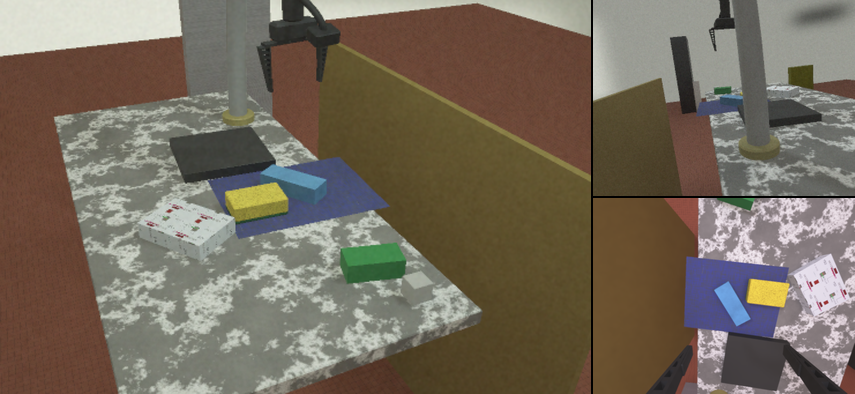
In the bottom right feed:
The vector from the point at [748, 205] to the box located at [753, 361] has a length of 50.0 centimetres.
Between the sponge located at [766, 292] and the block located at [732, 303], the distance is 10.8 centimetres.
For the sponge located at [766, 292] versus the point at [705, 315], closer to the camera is the sponge located at [766, 292].
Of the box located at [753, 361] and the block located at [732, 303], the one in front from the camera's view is the block.
